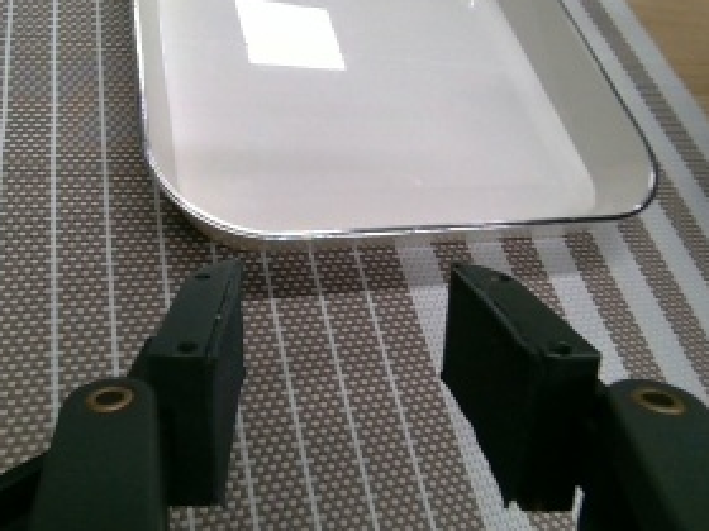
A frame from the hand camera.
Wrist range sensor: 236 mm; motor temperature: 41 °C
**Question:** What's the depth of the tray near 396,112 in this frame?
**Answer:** 7.1 in.

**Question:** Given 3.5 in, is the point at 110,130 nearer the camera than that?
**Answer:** Nope.

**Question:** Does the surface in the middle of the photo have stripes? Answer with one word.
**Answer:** Yes

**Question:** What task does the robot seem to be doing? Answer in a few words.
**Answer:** Approaching a white tray

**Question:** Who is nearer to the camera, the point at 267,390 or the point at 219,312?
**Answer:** The point at 219,312.

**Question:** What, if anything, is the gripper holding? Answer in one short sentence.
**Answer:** The gripper isn't holding anything.

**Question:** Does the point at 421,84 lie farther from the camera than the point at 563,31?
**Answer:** Nope.

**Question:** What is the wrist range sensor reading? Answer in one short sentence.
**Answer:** The wrist range sensor reads 236 mm.

